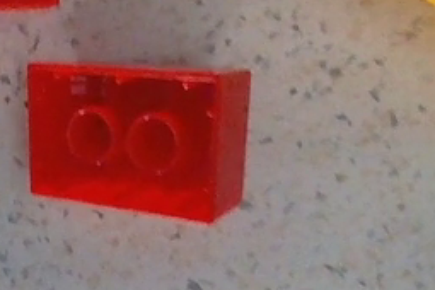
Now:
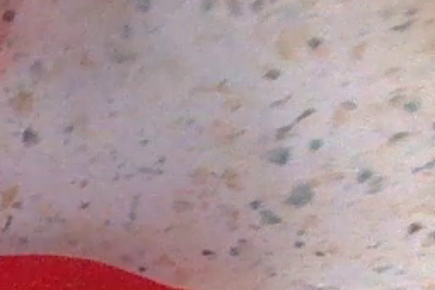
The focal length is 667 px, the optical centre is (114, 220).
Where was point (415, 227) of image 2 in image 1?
[293, 91]
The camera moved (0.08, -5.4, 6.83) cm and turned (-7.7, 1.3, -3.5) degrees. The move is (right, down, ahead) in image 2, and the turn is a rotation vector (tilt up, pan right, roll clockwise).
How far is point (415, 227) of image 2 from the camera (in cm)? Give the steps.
In image 1: (293, 91)
Lens distortion: small
With the camera's turn undone = (293, 91) rotated by (7.7, -1.3, 3.5) degrees = (293, 7)
Disparity in y = 7 - 227 = -220 px
Pixels from centre = 7 - 220 = -213 px
Depth = (focal length · move down - pixels from centre · move ahead) / disparity = (667 · (-5.4) - (-213) · 6.83) / (-220) = (-3601.8 - (-1454.79)) / (-220) = -2147.01 / (-220) = 9.8 cm
